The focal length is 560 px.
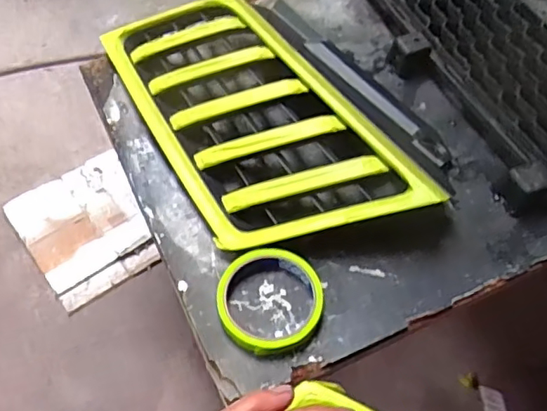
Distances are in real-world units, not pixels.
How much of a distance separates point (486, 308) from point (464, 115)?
0.307 meters

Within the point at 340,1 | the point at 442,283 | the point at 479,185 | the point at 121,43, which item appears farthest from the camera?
the point at 340,1

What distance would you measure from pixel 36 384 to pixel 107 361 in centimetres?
11.0

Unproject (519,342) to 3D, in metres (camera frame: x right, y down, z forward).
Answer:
(0.329, 0.184, 0.777)

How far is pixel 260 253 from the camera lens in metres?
0.514

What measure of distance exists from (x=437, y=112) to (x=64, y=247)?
2.137 ft

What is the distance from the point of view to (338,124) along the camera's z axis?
0.557 metres

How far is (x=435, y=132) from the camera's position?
62.3 centimetres

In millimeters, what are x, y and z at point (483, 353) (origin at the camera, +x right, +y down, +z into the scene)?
(297, 211, 818)

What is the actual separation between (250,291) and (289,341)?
0.060m

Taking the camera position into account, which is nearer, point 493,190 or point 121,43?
point 493,190

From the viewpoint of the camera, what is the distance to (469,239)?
54.7cm

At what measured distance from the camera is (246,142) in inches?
22.44

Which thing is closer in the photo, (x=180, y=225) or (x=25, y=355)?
(x=180, y=225)

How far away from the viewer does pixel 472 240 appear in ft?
1.791

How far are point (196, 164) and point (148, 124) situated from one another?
8.2 cm

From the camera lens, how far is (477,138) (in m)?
0.604

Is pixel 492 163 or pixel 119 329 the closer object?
pixel 492 163

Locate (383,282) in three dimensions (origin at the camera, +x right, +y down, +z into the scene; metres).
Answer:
(0.100, 0.070, 0.523)

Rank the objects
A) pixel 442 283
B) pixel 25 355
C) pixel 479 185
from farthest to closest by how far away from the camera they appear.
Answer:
1. pixel 25 355
2. pixel 479 185
3. pixel 442 283

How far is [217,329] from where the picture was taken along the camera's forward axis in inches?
19.32

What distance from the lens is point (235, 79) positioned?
0.665 meters

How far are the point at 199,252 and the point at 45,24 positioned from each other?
99.3 cm
